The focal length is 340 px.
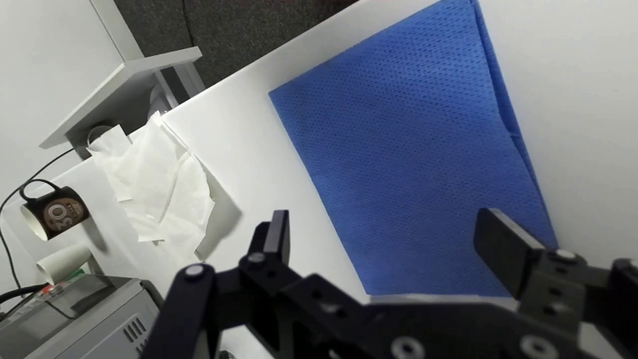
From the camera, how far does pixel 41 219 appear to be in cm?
69.6

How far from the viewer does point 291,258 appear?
1.467ft

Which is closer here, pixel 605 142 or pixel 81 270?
pixel 605 142

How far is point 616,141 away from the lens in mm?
213

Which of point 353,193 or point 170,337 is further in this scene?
point 353,193

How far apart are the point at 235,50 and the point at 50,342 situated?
4.068 ft

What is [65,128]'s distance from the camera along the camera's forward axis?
809mm

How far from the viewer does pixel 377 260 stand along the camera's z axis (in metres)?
0.357

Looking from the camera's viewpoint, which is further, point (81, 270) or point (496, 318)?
point (81, 270)

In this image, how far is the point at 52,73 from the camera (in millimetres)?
1532

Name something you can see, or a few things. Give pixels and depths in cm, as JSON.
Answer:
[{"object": "white counter", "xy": [235, 135], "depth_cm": 39.7}, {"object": "black mug", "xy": [60, 215], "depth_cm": 72.2}, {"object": "blue mat", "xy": [399, 149], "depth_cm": 29.2}, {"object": "white napkins", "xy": [159, 185], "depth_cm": 51.8}, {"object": "open drawer", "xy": [119, 92], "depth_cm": 66.4}]

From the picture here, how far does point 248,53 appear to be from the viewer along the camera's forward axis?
4.832 feet

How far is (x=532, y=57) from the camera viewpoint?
0.710ft

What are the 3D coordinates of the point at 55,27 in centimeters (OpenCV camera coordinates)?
(-118.6, -69.3, 156.3)

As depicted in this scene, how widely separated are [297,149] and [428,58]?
15.3 centimetres

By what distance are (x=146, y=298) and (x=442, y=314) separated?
80.5cm

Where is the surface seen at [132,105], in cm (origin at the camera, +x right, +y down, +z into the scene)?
(-44.2, -18.0, 83.2)

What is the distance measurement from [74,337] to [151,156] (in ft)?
1.373
